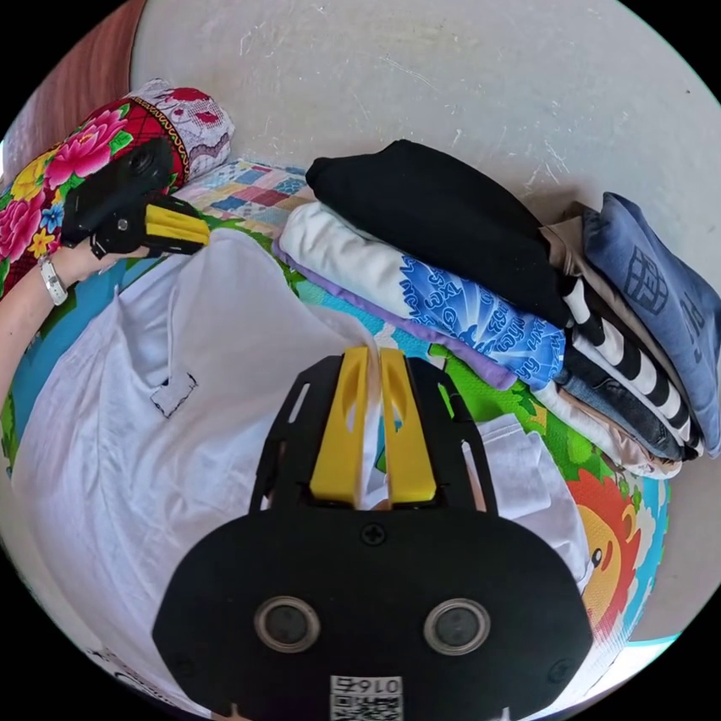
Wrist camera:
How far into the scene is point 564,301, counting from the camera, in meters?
Its depth is about 0.271m.

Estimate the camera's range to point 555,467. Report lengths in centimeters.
It's 32.3cm away.

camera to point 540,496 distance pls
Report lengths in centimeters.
Approximately 29.0cm.

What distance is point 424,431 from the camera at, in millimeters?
Looks like 75mm.

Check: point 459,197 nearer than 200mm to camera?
No

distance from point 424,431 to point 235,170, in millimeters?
They're about 1072mm apart.

